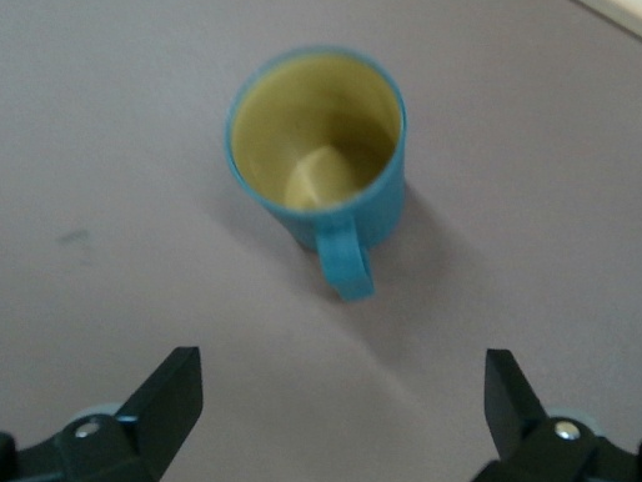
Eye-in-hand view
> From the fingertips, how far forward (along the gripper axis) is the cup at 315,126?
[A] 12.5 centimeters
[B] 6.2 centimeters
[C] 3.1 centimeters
[A] 12.5 centimeters
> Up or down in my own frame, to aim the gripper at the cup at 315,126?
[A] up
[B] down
[A] up
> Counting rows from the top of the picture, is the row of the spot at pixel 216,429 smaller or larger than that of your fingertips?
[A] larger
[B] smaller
[A] larger
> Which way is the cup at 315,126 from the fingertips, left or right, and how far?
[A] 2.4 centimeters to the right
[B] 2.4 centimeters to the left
[B] 2.4 centimeters to the left
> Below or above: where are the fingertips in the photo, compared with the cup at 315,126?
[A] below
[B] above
[A] below
